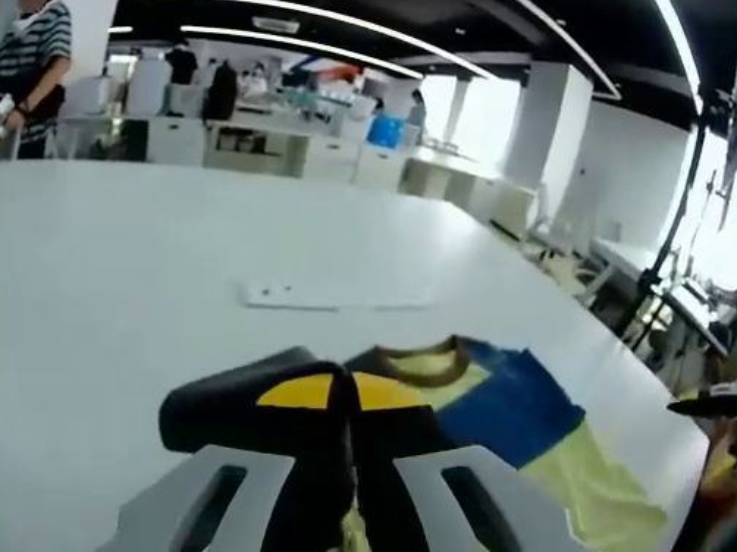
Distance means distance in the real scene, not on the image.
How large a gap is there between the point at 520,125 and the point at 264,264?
4.322 metres

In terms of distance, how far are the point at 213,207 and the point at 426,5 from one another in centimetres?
416.1

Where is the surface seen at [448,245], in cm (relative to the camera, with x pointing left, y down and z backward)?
(-19.1, -6.9, -72.2)

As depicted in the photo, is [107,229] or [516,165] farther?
[516,165]

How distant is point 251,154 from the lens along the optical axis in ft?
13.478

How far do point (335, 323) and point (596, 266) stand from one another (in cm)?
228.1

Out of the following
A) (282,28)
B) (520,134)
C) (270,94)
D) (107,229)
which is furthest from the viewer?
(270,94)

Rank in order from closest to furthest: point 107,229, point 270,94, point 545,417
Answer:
1. point 545,417
2. point 107,229
3. point 270,94

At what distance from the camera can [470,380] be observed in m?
0.345

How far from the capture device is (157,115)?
1586 mm

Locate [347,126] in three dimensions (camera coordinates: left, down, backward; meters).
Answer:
(0.147, -1.123, -2.165)

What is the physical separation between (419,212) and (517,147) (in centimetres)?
364.9

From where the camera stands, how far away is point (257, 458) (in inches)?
2.47

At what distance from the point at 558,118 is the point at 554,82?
51.8cm

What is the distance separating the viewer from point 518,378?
36.5cm

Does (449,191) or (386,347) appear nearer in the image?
(386,347)

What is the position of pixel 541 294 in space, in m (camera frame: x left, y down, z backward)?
(-0.389, 0.049, -0.625)

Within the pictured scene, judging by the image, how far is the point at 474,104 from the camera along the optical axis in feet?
15.497

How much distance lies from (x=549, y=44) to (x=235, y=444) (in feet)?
15.303

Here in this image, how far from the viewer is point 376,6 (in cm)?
317.1

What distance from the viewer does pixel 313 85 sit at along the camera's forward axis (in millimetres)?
4906

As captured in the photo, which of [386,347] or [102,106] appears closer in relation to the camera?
[386,347]

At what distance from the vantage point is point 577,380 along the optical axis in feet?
1.272
